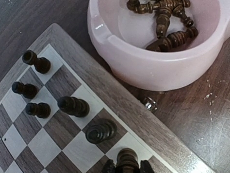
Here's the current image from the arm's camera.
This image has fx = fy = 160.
> What distance is there between the pink double bowl at 126,65 and pixel 150,99?
1.7 in
> Can you tell how far the pink double bowl at 126,65 is from the camera?
5.5 in
> Which lies at a shorter distance from the camera: the board at 40,146 or pixel 154,53?
pixel 154,53
> How far from pixel 9,89 is pixel 222,150?
9.9 in
